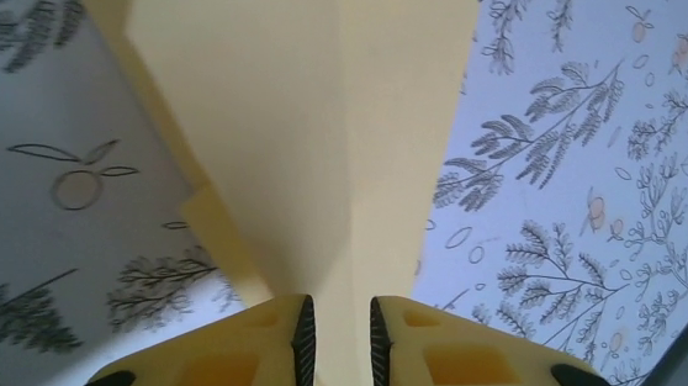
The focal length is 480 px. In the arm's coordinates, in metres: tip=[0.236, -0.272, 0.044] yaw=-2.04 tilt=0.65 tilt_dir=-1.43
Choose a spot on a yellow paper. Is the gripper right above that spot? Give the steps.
Yellow paper: at (297, 20)
Going straight down, the gripper lands at: (277, 271)
Gap right in the image ≈ 0.006 m
Gap up in the image ≈ 0.061 m
Image right, in the arm's axes = (cos(yaw), sin(yaw)) = (cos(-2.04), sin(-2.04)) = (-0.452, -0.892)
Image up, in the arm's axes = (-sin(yaw), cos(yaw)) = (0.892, -0.452)
Move = gap right × image right + gap up × image up = 0.006 × (-0.452, -0.892) + 0.061 × (0.892, -0.452) = (0.052, -0.033) m
Goal = tip + move = (0.236, -0.272) + (0.052, -0.033) = (0.288, -0.305) m
Distance to move = √(0.052² + (-0.033)²) = 0.062 m
Lined up (within 0.02 m)? 0.062 ≥ 0.02, so no
